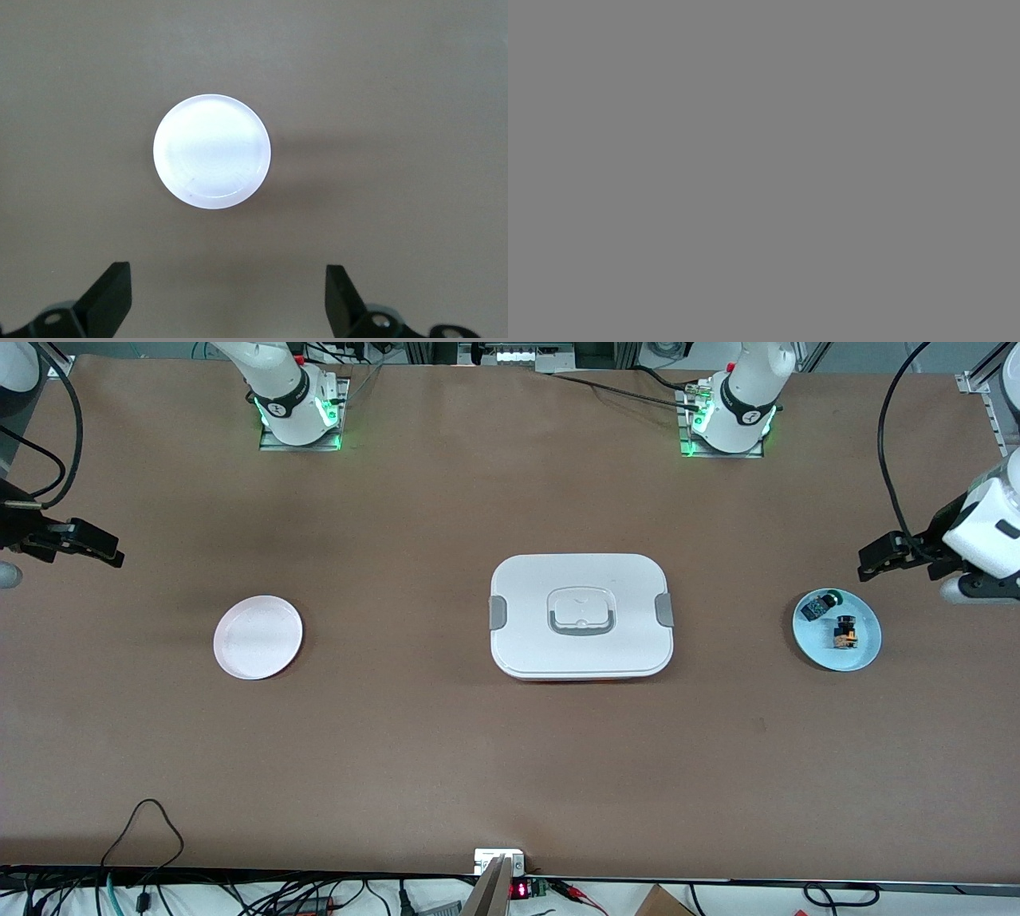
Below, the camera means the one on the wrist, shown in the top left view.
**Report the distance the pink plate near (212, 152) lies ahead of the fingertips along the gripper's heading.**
Around 38.3 cm

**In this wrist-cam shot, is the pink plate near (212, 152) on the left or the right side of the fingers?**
Left

